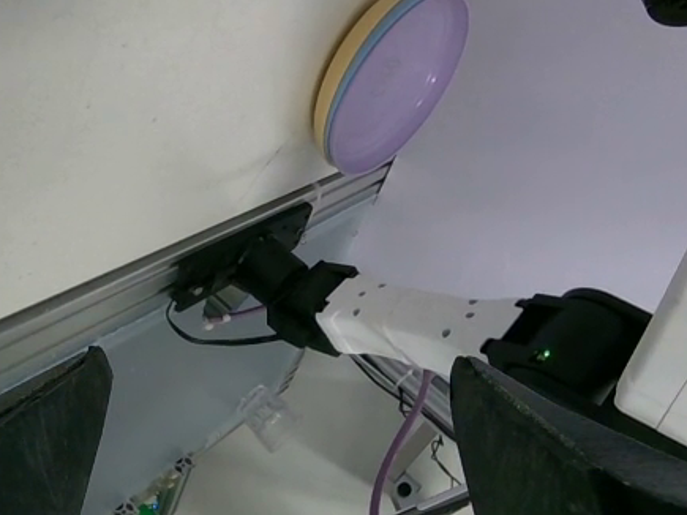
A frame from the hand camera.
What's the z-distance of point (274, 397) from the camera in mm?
1064 mm
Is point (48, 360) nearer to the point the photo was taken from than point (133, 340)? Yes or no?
yes
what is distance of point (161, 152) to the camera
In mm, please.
453 mm
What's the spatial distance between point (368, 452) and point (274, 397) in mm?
221 mm
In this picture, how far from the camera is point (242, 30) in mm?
443 mm
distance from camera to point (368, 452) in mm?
1141 mm
